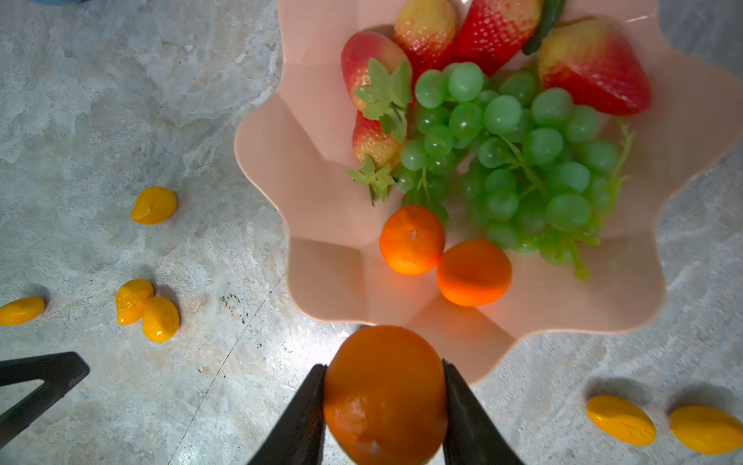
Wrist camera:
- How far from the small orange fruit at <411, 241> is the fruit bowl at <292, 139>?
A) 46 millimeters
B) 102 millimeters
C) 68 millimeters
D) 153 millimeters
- B) 102 millimeters
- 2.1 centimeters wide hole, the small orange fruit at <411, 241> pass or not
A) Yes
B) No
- B) No
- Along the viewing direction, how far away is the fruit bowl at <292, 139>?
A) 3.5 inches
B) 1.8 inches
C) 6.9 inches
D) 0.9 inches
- C) 6.9 inches
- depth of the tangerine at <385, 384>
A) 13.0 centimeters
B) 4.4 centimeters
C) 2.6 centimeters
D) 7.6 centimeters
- D) 7.6 centimeters
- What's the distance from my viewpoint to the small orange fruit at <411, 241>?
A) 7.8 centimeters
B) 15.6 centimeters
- B) 15.6 centimeters
